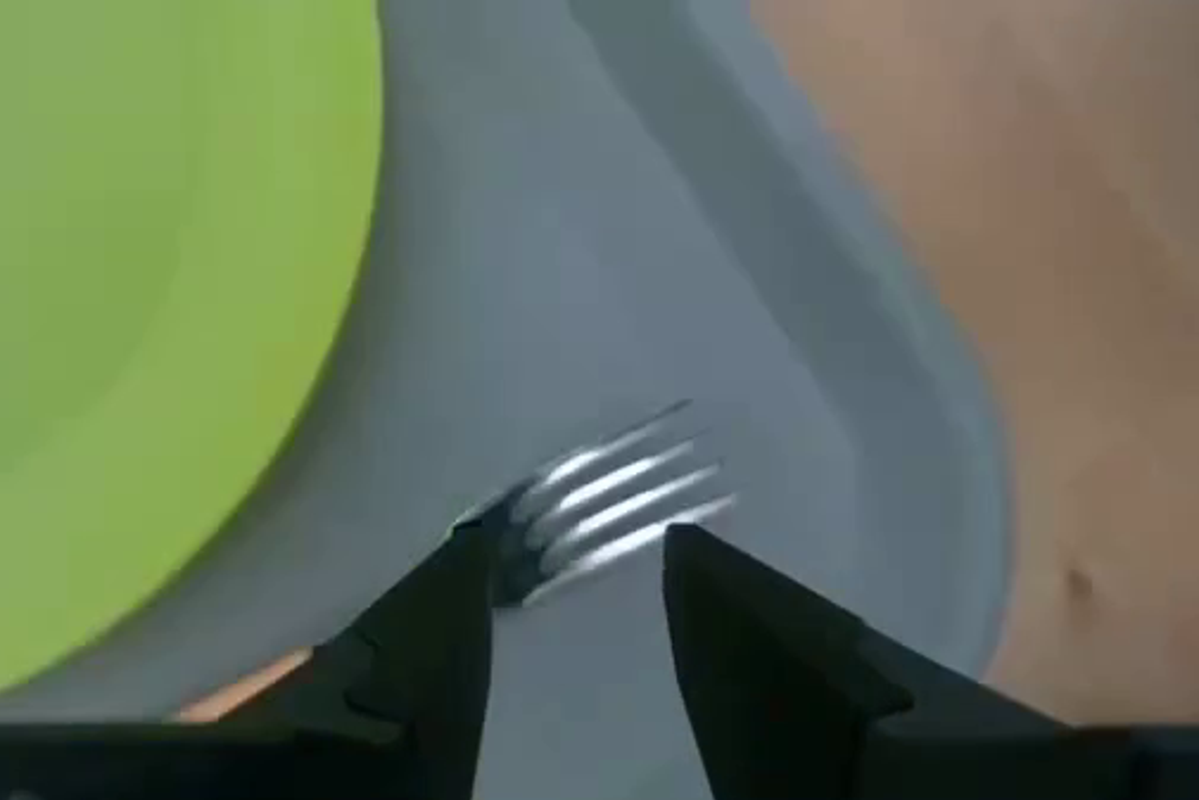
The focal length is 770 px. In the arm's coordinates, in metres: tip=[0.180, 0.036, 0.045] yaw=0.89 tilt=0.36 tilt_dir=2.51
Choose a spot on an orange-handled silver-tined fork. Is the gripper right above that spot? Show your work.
Orange-handled silver-tined fork: at (606, 506)
Spot straight below the gripper: (574, 516)
Offset right in the picture ≈ 0.007 m
Offset up in the picture ≈ 0.002 m
Picture right, in the arm's axes = (cos(yaw), sin(yaw)) = (cos(0.89), sin(0.89)) = (0.629, 0.777)
Picture up, in the arm's axes = (-sin(yaw), cos(yaw)) = (-0.777, 0.629)
Move = offset right · picture right + offset up · picture up = 0.007 · (0.629, 0.777) + 0.002 · (-0.777, 0.629) = (0.003, 0.007) m
New position = tip + move = (0.180, 0.036) + (0.003, 0.007) = (0.183, 0.043) m
Length of the move = √(0.003² + 0.007²) = 0.008 m
Lined up (within 0.02 m)? 0.008 < 0.02, so yes
